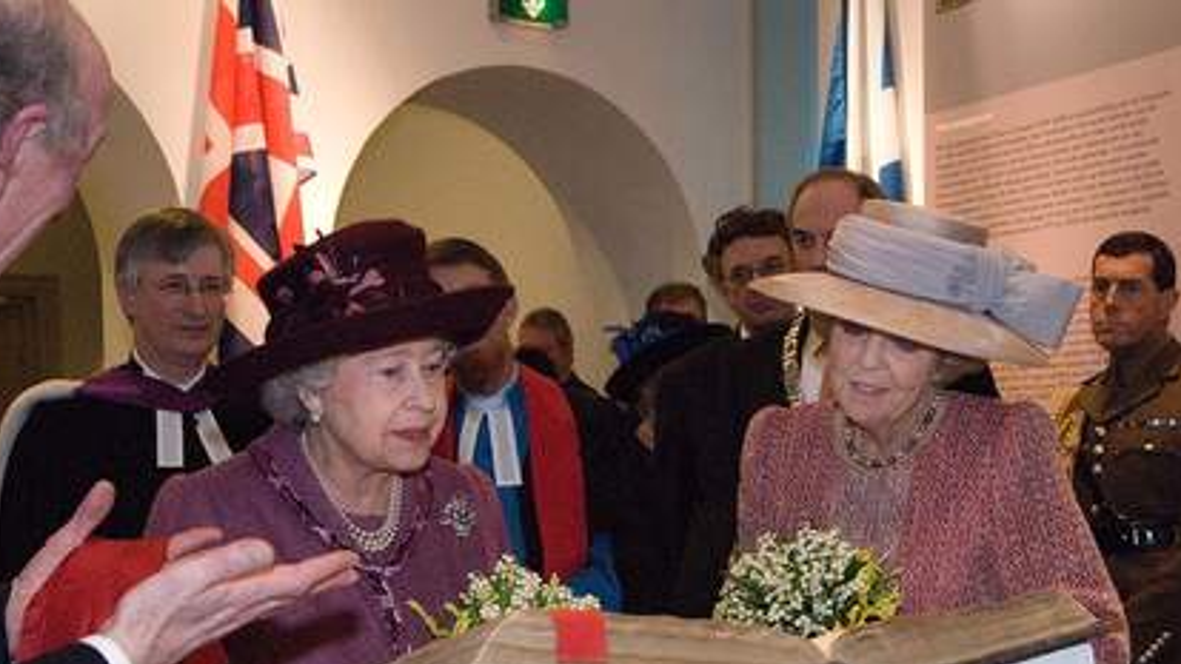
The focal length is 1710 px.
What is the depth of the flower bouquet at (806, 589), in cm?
180.7
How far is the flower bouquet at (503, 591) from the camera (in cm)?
184.1
